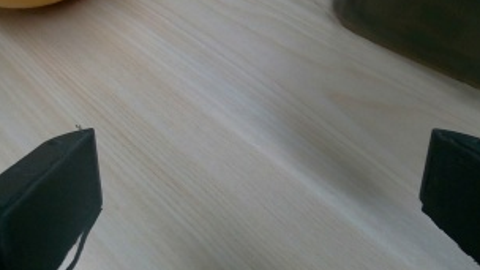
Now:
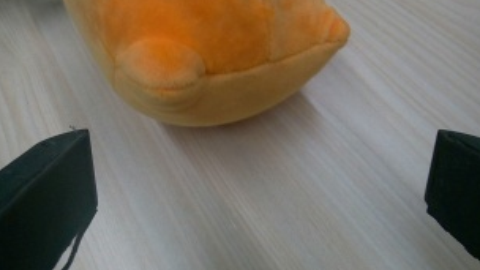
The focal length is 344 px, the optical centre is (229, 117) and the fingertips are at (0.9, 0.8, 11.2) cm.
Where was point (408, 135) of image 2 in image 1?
[218, 8]
